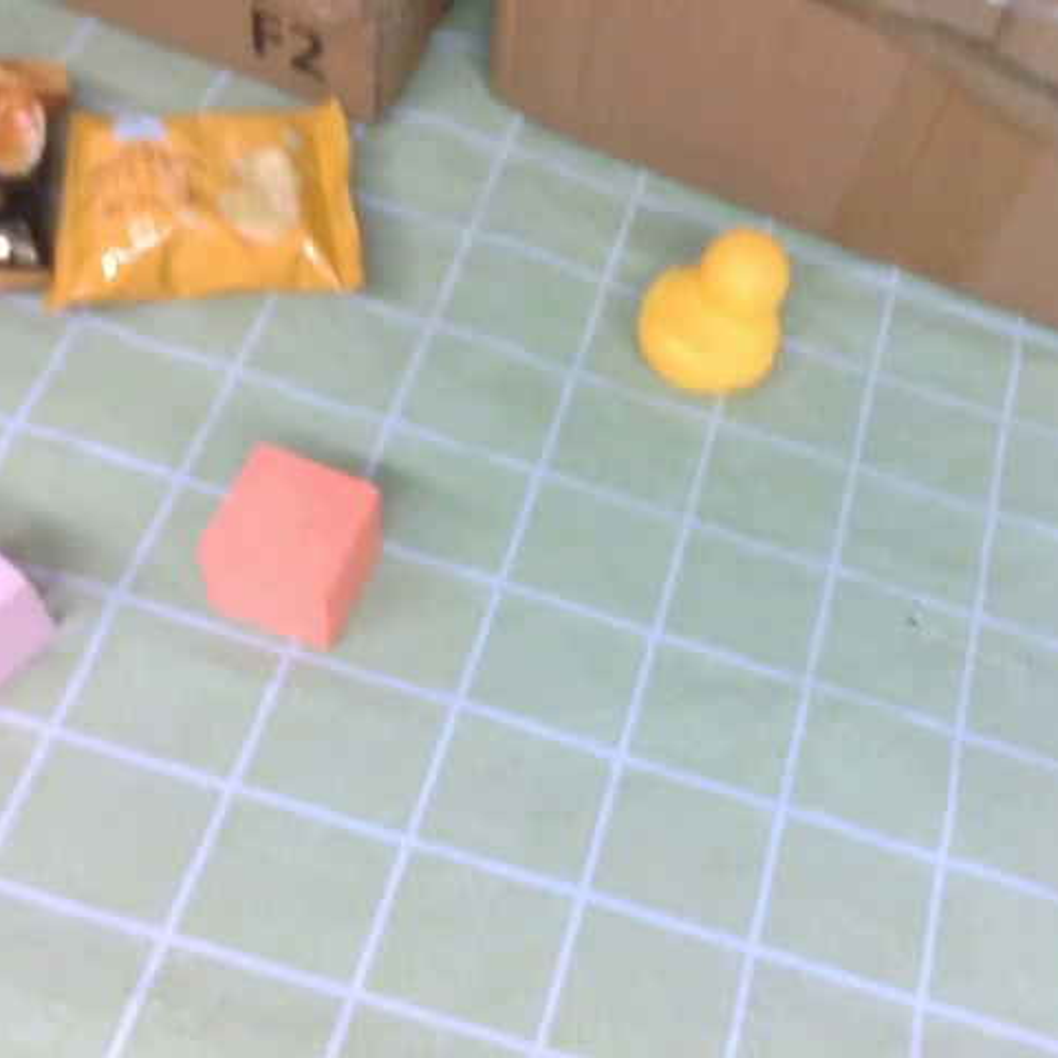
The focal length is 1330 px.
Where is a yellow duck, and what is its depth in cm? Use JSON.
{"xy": [715, 311], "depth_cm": 42.1}
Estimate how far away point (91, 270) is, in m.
0.39
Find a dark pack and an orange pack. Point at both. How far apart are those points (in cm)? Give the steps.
Dark pack: pixel (3, 166), depth: about 40.1 cm
Orange pack: pixel (206, 206), depth: about 40.0 cm
Offset in the image plane: about 6.2 cm
Depth offset = 40.1 - 40.0 = 0.1 cm
Distance = sqrt(offset in the image plane^2 + depth offset^2) = sqrt(6.2^2 + 0.1^2) = 6.2 cm
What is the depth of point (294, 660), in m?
0.37
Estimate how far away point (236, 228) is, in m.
0.40
